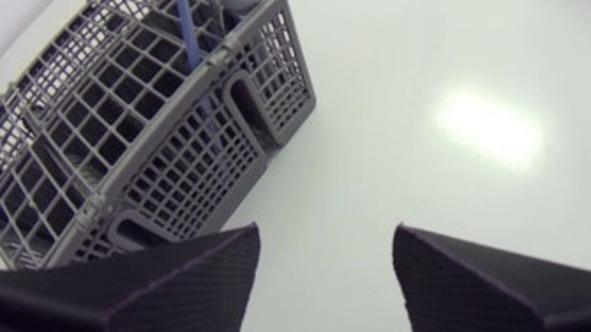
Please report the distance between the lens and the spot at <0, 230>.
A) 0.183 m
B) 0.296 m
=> A
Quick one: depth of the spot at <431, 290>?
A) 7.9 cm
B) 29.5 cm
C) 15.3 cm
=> A
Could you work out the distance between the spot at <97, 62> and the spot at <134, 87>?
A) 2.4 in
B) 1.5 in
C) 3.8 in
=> B
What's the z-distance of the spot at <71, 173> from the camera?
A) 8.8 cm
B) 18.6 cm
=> B
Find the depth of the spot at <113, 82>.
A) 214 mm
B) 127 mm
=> A
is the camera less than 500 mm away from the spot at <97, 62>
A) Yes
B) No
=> A
